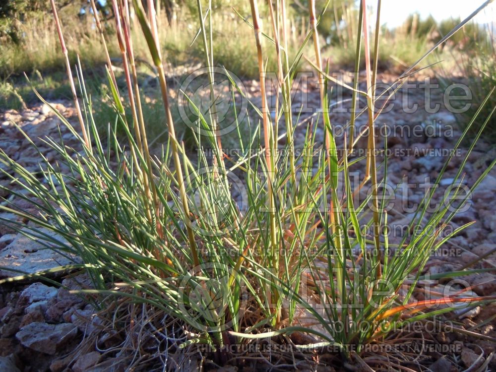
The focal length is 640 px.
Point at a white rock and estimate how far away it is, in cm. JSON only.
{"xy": [46, 336], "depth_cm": 44.4}
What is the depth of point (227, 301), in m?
0.387
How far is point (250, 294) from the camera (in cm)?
44.4
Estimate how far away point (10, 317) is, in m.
0.473
